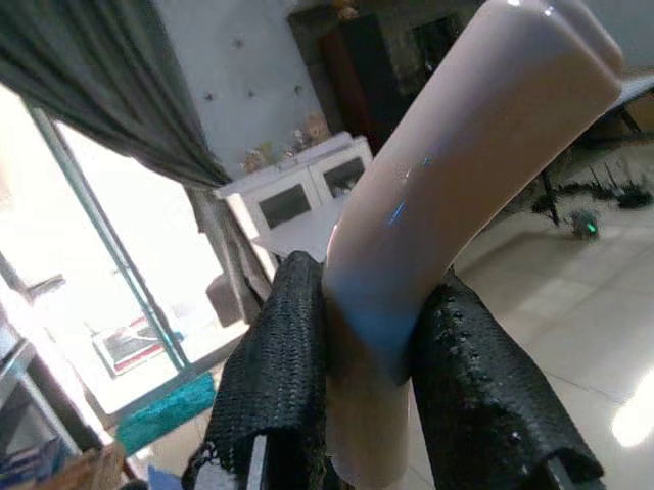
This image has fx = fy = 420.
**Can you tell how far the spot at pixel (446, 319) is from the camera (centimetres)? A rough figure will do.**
7cm

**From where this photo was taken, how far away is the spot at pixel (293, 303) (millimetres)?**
72mm

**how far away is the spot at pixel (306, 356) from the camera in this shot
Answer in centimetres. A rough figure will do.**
6cm

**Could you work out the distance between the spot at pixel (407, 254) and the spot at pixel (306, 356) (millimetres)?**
24mm

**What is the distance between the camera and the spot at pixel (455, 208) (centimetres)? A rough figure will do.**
7cm

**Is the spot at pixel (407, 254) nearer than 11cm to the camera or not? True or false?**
true

